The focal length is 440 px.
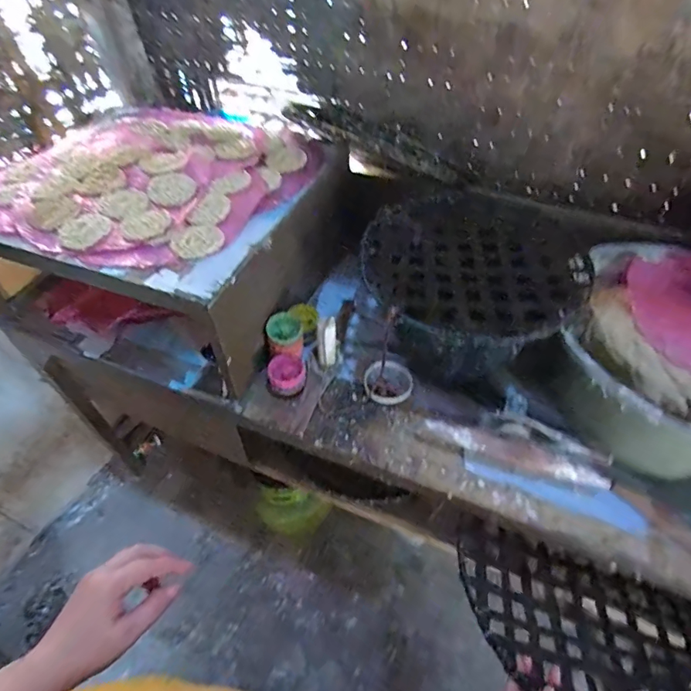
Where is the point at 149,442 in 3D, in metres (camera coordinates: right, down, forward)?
(-0.674, 0.334, 1.518)

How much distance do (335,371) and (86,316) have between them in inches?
20.22

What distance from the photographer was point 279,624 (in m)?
1.209

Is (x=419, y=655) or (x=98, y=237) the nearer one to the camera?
(x=98, y=237)

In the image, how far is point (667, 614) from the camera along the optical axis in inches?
26.70

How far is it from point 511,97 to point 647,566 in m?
0.860

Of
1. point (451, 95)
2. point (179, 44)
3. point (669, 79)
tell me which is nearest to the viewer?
point (669, 79)

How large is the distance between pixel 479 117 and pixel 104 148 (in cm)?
77.7

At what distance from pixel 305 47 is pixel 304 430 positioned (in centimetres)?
88.9

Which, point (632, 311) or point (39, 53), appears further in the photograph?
point (39, 53)

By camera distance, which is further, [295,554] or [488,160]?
[295,554]

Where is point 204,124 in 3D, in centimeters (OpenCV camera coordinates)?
(-30.5, -47.8, 95.5)

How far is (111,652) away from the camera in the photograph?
13.90 inches

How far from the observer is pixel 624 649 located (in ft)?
2.056

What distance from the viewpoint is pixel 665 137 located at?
82.9cm

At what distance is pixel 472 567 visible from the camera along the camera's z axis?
26.13 inches

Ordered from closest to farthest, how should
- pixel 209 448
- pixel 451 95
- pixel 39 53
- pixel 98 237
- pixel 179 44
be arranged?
1. pixel 98 237
2. pixel 451 95
3. pixel 39 53
4. pixel 179 44
5. pixel 209 448

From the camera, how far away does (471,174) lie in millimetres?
1040

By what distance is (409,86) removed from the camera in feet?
3.190

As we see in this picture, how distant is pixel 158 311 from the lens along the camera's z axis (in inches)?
36.59

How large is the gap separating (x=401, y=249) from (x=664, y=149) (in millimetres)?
568

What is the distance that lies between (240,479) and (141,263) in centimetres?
96.4

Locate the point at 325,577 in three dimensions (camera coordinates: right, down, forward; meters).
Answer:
(-0.057, 0.677, 1.287)
